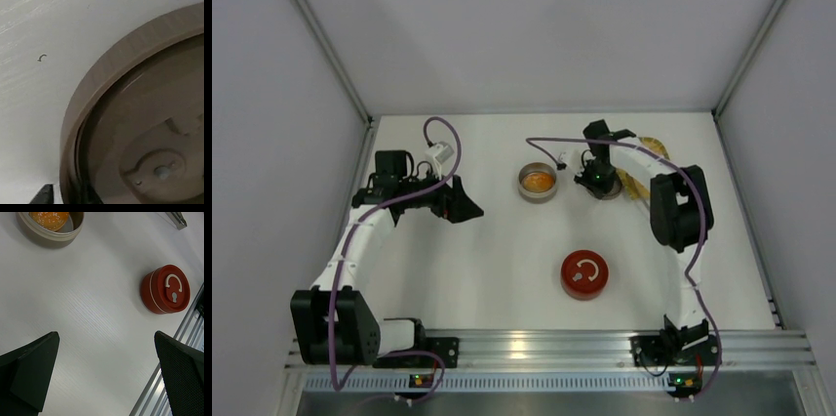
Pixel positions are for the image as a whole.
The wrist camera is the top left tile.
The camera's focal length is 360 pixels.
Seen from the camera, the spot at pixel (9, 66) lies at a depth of 12.0 cm.
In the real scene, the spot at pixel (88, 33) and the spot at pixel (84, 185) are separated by 5.7 cm, point to point.
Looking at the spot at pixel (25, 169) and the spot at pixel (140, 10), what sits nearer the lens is the spot at pixel (140, 10).
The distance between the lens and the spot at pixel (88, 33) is 11.7 cm.
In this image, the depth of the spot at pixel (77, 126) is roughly 11.6 cm.
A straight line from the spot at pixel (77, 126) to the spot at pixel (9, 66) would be 3.1 cm long.
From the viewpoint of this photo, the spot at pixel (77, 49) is 12.0 cm away.
